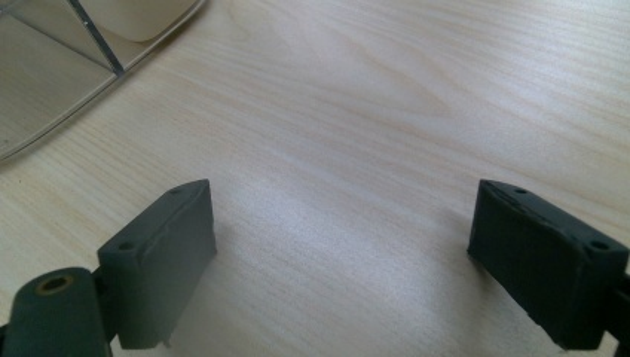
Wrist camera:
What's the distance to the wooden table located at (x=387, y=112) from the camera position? 15.4 cm
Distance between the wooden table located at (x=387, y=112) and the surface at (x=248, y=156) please 6.8 cm
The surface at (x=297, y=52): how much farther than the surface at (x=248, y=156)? 2.9 cm
